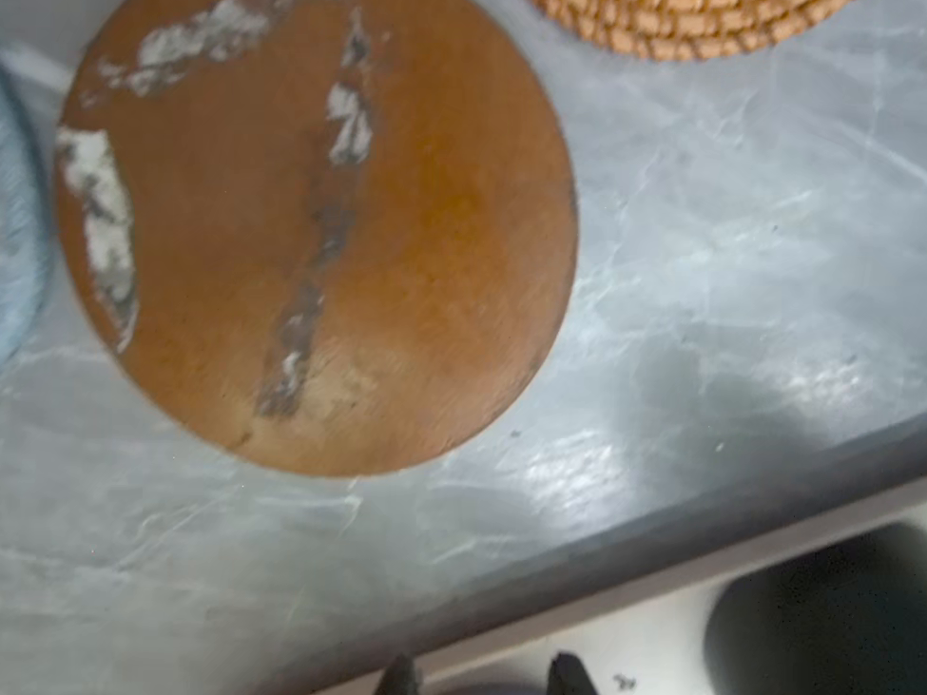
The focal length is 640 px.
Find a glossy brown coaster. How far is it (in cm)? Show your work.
Position in the image: (320, 206)
Edges: (75, 279), (559, 130)
Size in the image = √((559 − 75)² + (279 − 130)²) = 506 px
Physical size ≈ 10.7 cm
Depth = focal length × physical size / size in the image = 640 × 10.7 / 506 = 13.5 cm
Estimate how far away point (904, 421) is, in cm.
17.5
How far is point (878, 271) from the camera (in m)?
0.159
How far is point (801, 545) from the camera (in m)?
0.168
